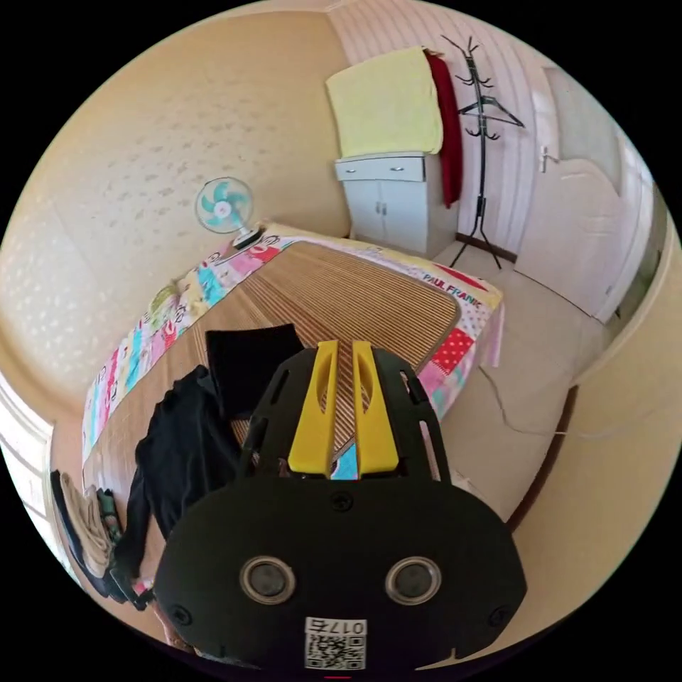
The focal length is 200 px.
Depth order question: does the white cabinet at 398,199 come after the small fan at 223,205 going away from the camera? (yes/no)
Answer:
yes
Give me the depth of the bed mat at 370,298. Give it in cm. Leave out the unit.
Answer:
53.3
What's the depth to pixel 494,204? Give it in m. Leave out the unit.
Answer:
1.128
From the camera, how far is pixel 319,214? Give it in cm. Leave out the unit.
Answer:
164.4
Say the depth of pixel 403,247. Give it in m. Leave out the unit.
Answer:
1.609
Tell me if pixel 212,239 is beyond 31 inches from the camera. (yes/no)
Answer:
yes
